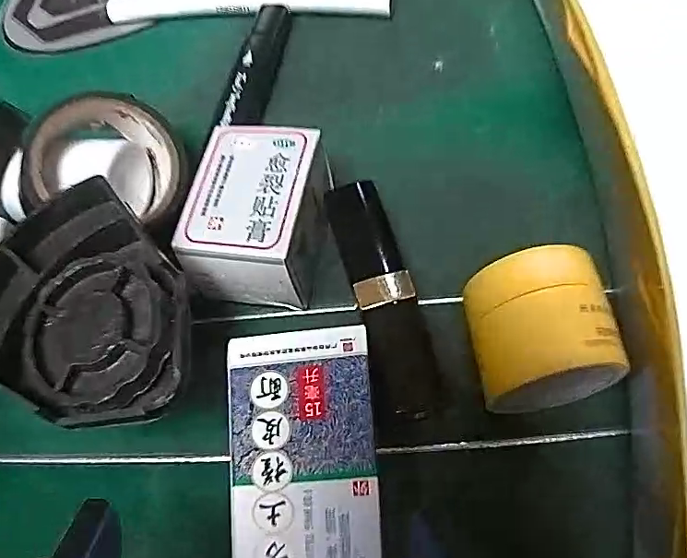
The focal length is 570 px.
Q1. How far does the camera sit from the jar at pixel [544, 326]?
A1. Approx. 0.133 m

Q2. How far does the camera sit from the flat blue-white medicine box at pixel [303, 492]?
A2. Approx. 0.121 m

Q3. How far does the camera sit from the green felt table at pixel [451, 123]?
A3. Approx. 0.211 m

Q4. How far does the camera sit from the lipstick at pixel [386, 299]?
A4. Approx. 0.163 m

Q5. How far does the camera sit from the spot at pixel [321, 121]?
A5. Approx. 0.217 m

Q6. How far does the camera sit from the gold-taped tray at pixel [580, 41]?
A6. Approx. 0.164 m

